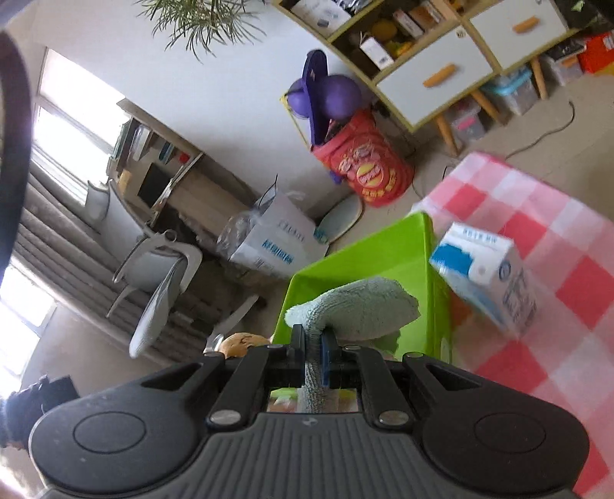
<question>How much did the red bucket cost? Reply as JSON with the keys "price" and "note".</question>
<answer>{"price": null, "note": "The photo doesn't show what the red bucket cost."}</answer>
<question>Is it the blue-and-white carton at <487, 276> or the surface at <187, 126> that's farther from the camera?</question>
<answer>surface at <187, 126></answer>
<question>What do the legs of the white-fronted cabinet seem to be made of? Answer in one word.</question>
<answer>Wood</answer>
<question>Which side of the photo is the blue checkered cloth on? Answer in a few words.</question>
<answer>The right, but it's pink and white.</answer>
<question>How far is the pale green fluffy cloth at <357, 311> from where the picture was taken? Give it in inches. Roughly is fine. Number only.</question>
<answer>5</answer>
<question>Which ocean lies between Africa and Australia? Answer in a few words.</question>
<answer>The Indian Ocean</answer>
